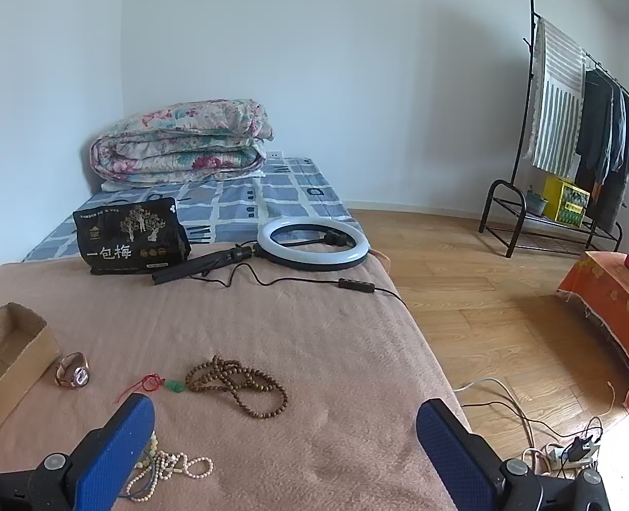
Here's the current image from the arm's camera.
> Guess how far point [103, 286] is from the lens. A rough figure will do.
53 centimeters.
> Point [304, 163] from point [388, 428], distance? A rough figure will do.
139 centimeters.
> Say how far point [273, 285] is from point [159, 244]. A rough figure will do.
24 centimeters.
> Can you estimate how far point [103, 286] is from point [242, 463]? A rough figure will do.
46 centimeters.
